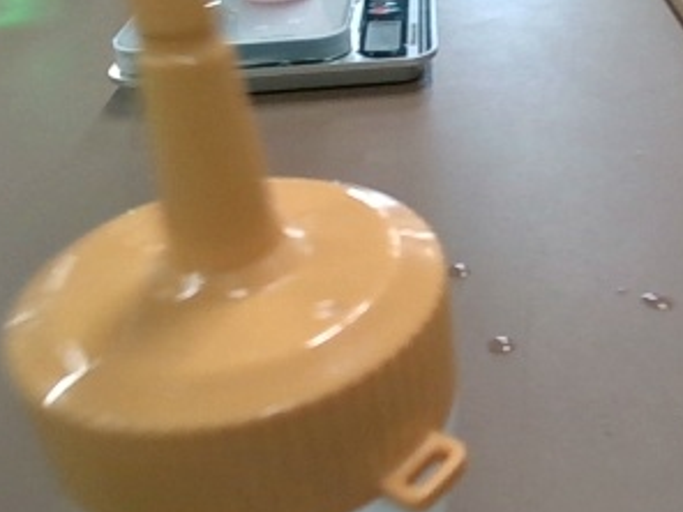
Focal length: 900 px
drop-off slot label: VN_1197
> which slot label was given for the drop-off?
VN_1197
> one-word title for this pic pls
Nozzle
> the depth at the orange cap located at column 231, row 367? Roughly is fine.
around 84 mm
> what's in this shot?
A yellow-orange squeeze-bottle style lid with a tapered spout fills the foreground, with a digital scale and a few clear droplets on a grey-brown surface behind it.
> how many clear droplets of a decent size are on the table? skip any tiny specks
three droplets
